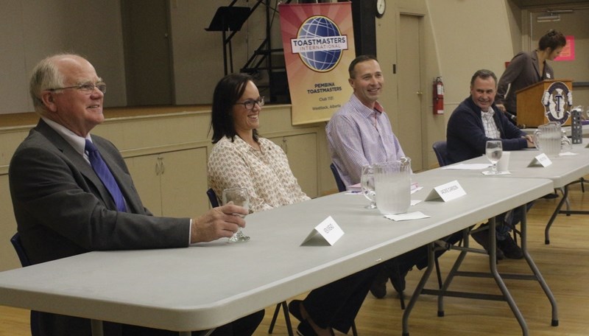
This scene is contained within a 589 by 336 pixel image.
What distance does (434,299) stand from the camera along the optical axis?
429cm

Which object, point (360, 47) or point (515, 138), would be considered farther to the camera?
point (360, 47)

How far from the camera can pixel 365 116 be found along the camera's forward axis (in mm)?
4355

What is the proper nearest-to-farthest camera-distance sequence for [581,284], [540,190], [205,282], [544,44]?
1. [205,282]
2. [540,190]
3. [581,284]
4. [544,44]

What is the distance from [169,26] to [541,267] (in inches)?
304

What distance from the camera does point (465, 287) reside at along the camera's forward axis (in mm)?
4492

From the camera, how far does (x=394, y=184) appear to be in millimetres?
2654

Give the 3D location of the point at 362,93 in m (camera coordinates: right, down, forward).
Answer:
(0.39, -0.43, 4.40)

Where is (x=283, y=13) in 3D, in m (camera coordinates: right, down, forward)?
(-0.11, -1.57, 7.71)

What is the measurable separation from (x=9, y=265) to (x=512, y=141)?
3397 mm

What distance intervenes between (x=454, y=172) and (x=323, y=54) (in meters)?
4.28

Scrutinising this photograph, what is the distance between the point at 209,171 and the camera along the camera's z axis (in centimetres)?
332

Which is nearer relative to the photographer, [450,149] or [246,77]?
[246,77]

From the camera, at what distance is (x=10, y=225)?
16.4 ft

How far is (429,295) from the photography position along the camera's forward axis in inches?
172

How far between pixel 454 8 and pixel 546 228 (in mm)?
6281

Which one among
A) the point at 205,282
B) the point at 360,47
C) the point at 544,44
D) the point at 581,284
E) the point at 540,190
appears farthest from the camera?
the point at 360,47

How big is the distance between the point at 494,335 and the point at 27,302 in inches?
96.1

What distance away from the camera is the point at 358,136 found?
4266 mm

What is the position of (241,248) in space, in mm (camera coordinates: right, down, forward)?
(-153, 231, 2178)

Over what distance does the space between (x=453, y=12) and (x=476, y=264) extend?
6834 millimetres

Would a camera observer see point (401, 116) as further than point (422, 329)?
Yes

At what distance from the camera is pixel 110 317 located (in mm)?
1674
